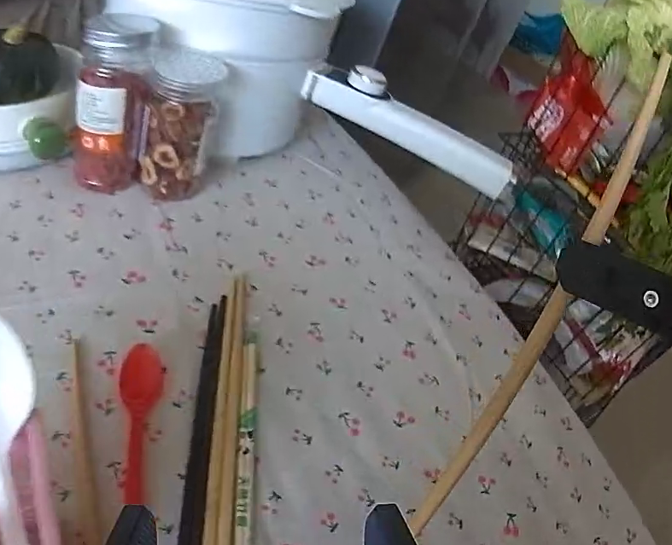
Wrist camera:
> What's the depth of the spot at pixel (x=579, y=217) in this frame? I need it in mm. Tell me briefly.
I'd estimate 535 millimeters.
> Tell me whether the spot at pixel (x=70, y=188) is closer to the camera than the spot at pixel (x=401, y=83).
Yep.
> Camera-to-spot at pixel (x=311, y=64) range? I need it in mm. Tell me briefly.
464 millimeters.
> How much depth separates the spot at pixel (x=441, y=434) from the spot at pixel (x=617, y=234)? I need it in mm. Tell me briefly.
Approximately 133 millimeters.
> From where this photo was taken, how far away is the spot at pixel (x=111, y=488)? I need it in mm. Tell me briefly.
Estimated at 247 millimeters.
